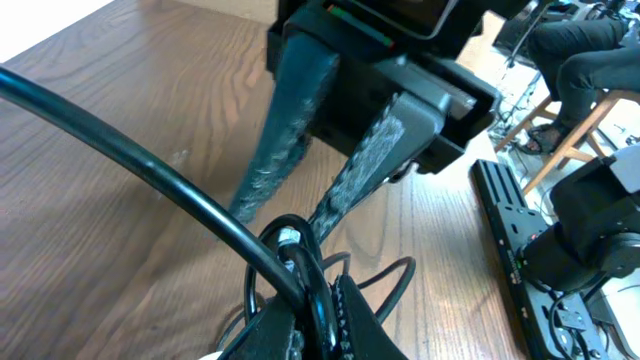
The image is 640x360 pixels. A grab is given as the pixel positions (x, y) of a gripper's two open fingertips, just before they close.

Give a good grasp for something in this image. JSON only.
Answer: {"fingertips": [[385, 280], [411, 299]]}

